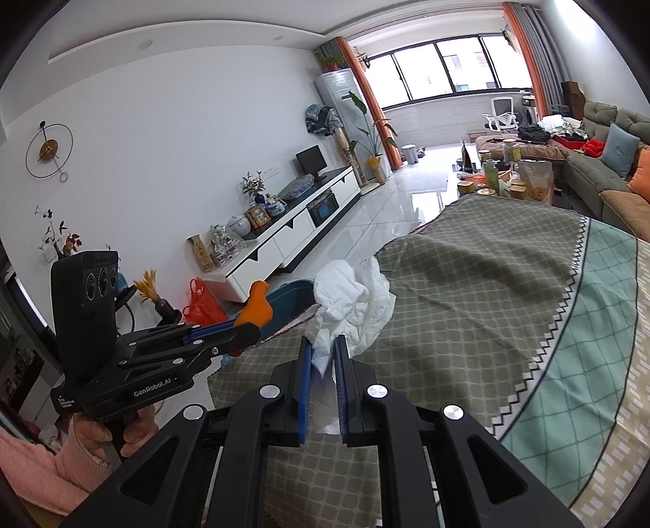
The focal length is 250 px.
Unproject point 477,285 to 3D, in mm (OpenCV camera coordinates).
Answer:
(148, 5, 202)

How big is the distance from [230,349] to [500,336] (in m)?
0.205

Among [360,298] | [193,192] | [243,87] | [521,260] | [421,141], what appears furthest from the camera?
[421,141]

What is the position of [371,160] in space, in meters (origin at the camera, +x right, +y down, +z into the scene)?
(0.656, -1.538, 2.921)

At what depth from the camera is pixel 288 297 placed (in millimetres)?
467

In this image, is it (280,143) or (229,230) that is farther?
(280,143)

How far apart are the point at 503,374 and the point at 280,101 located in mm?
2999

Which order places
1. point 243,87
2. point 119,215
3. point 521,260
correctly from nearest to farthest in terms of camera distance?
point 521,260
point 119,215
point 243,87

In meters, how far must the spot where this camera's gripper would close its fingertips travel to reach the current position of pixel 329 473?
0.093

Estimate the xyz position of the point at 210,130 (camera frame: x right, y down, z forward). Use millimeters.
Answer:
(-919, -1246, 1658)

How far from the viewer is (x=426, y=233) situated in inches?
11.74

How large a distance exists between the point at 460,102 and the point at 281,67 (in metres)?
3.042

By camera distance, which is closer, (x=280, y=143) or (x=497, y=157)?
(x=497, y=157)

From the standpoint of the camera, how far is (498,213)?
0.270 meters

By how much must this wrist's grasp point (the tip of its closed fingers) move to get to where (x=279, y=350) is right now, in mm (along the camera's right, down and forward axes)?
(-42, 34, 111)

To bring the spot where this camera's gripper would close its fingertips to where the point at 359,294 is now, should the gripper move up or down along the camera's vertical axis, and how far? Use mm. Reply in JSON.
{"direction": "up", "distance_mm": 28}

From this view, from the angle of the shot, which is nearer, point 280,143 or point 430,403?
point 430,403

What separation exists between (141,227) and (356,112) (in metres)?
2.808

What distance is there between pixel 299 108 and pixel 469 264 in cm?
306.9

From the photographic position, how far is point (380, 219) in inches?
86.06

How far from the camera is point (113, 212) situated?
113.6 centimetres

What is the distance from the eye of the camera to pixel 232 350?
6.76 inches

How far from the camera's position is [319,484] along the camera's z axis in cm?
12.5

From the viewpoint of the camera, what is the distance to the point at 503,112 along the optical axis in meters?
2.286

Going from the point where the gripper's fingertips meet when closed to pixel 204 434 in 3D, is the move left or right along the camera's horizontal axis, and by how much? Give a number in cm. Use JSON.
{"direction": "left", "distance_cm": 3.7}

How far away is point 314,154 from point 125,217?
6.708 ft

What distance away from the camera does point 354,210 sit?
8.547 feet
